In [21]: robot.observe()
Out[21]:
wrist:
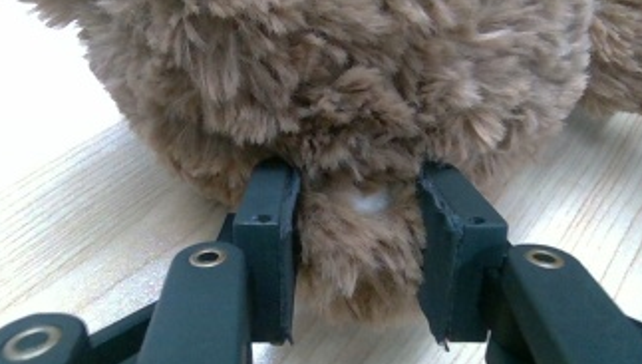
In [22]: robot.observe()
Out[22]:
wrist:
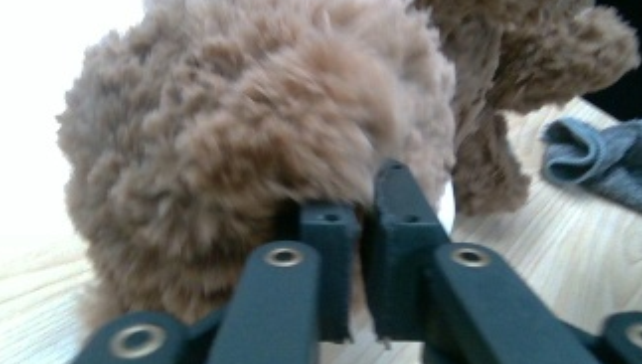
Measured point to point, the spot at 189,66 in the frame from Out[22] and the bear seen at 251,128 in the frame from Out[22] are 1.9 centimetres apart.
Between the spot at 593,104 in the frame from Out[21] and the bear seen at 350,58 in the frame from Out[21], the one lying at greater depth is the spot at 593,104 in the frame from Out[21].
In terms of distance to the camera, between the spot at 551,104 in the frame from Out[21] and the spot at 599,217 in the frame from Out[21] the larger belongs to the spot at 599,217 in the frame from Out[21].
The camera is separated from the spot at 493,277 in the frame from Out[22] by 6.8 centimetres.
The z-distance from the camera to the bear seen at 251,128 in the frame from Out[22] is 8.7 centimetres.
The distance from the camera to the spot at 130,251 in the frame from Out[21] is 13.6 centimetres.
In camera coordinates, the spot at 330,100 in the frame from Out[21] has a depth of 9.0 centimetres.
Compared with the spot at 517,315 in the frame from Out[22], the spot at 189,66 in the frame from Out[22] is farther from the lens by 3.0 centimetres.
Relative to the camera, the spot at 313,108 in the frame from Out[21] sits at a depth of 9.0 centimetres.
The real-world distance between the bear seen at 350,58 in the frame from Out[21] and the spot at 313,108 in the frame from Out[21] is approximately 1.2 centimetres.
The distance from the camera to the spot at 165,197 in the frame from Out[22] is 9.7 centimetres.
